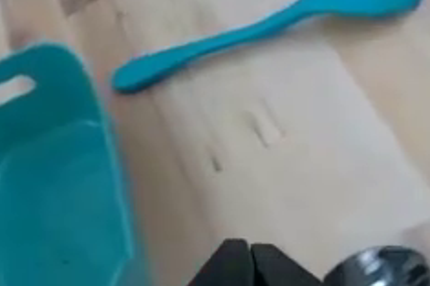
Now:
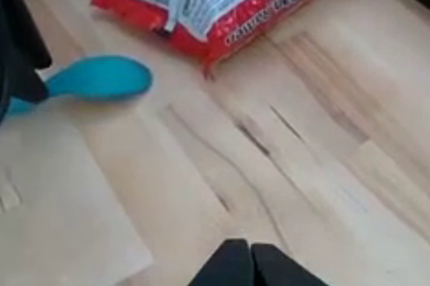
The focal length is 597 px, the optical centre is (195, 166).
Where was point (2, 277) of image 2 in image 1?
[272, 219]
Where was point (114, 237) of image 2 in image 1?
[393, 180]
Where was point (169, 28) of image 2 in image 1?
out of view
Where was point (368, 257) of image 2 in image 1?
out of view
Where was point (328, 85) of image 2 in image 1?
out of view
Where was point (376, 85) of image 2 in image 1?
out of view
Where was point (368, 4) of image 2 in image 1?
out of view
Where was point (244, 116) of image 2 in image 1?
out of view
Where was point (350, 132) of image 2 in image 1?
out of view
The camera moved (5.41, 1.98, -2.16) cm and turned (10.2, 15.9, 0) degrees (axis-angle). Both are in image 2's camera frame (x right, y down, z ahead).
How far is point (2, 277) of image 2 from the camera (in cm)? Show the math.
Match in image 1: (272, 219)
Lens distortion: small
Corrected for the turn = (272, 219) rotated by (-10.2, -15.9, 0) degrees = (105, 330)
Parallax in x = 105 - 2 = 103 px
Pixels from centre = 105 - 195 = -90 px
Depth = (focal length × move right - pixels from centre × move ahead) / parallax = (597 × 5.41 - (-90) × (-2.16)) / 103 = (3229.77 - 194.4) / 103 = 3035.37 / 103 = 29.5 cm
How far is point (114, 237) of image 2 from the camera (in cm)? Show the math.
Match in image 1: (393, 180)
Lens distortion: small
Corrected for the turn = (393, 180) rotated by (-10.2, -15.9, 0) degrees = (222, 285)
Parallax in x = 222 - 114 = 108 px
Pixels from centre = 222 - 195 = 27 px
Depth = (focal length × move right - pixels from centre × move ahead) / parallax = (597 × 5.41 - 27 × (-2.16)) / 108 = (3229.77 - (-58.32)) / 108 = 3288.09 / 108 = 30.4 cm
